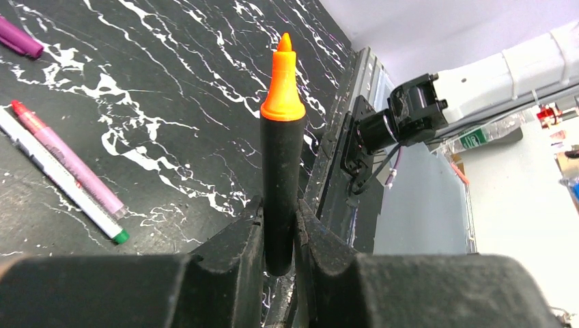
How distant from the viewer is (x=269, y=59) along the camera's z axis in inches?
16.81

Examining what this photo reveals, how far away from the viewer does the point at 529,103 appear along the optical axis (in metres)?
0.661

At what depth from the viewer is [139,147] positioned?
0.836 feet

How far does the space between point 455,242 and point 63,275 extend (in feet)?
2.715

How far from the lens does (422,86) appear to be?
1.399 feet

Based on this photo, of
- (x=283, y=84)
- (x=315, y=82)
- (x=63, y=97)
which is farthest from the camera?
(x=315, y=82)

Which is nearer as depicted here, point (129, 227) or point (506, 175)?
point (129, 227)

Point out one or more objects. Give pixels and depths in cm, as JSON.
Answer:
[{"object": "orange-tipped marker", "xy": [280, 158], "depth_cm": 10.7}]

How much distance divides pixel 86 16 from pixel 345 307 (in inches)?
12.71

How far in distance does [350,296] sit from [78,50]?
29.7cm

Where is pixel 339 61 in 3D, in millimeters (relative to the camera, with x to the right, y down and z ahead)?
(111, -211, 589)

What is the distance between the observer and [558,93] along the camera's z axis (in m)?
0.621

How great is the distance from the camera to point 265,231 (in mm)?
124

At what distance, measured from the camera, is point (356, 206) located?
458 millimetres

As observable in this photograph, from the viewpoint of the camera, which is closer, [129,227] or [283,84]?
[283,84]

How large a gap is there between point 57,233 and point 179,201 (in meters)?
0.091

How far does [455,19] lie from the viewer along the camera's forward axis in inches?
23.80

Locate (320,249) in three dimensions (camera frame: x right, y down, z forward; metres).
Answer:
(0.010, 0.023, 0.081)
